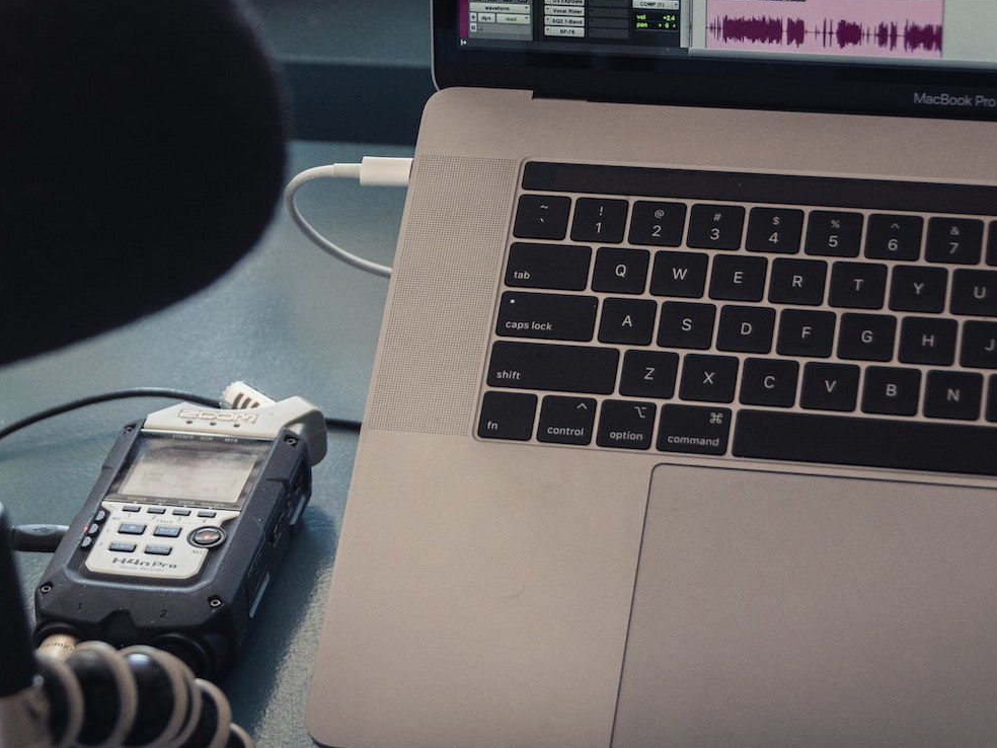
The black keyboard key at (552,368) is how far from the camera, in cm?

60.3 cm

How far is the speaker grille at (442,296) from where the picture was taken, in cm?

62.1 cm

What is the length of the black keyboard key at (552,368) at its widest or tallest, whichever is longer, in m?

0.040 m

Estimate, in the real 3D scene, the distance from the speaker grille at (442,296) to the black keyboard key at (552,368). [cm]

4.5 cm

